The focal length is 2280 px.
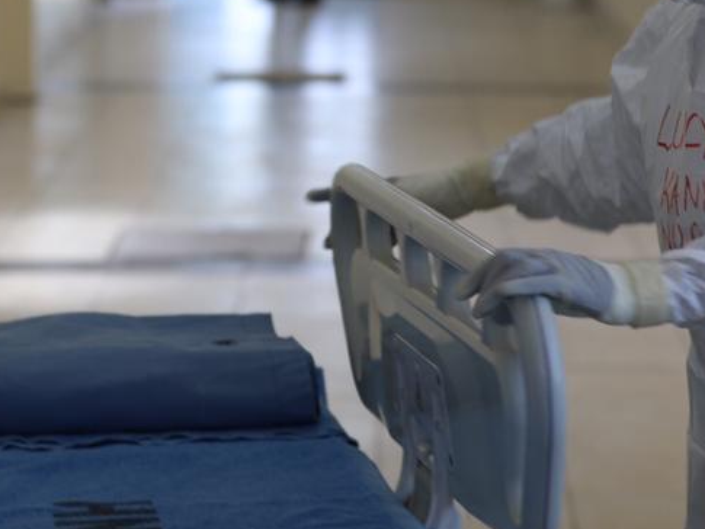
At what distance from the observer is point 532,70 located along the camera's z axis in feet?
34.1

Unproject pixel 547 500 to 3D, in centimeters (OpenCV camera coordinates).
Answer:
(18, 22, 213)

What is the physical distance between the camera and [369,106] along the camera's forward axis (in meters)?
9.16

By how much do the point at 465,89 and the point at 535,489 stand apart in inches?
300

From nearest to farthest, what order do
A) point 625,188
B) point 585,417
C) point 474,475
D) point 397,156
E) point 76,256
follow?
point 474,475 → point 625,188 → point 585,417 → point 76,256 → point 397,156

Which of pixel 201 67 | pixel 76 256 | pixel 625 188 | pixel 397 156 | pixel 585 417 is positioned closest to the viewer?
pixel 625 188

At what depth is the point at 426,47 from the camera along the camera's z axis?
11.2 m

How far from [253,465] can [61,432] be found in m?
0.27

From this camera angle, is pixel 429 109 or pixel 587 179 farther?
pixel 429 109

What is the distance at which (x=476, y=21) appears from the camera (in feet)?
40.8

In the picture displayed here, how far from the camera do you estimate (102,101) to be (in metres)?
9.37

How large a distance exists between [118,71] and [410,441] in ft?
25.6

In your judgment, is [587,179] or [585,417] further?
[585,417]

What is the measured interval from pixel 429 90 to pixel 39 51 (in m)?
1.78

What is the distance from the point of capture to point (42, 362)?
2.74m

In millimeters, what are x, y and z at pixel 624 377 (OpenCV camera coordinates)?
(623, 258, 5276)

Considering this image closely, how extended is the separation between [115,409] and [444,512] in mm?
423

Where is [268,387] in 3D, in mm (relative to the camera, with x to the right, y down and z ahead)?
(-101, 147, 2736)

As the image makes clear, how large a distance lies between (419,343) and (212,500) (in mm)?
283

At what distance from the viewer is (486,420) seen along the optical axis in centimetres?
230

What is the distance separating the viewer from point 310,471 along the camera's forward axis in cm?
259

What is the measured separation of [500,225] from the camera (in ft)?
22.3

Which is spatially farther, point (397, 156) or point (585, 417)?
point (397, 156)
